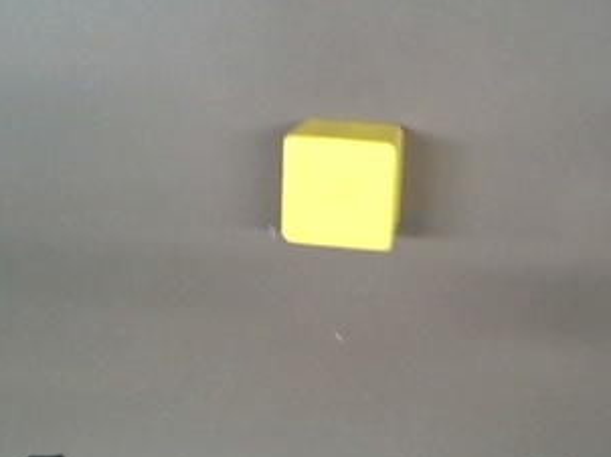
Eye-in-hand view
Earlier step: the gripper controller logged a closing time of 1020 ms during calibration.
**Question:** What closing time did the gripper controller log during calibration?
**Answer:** The gripper controller logged a closing time of 1020 ms.

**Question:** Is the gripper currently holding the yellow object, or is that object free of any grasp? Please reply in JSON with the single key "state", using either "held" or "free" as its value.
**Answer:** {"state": "free"}

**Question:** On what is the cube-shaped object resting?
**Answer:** On a plain grey surface.

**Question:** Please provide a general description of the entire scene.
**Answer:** A single yellow, cube-shaped object with rounded edges rests on a plain grey surface. Soft shadows fall beside it, and a few small pale marks are visible on the surface. A small part of something dark appears at the bottom-left edge of the view.

**Question:** Which is nearer to us in this shot, the block at <340, 185> or pixel <233, 362>?
**Answer:** the block at <340, 185>

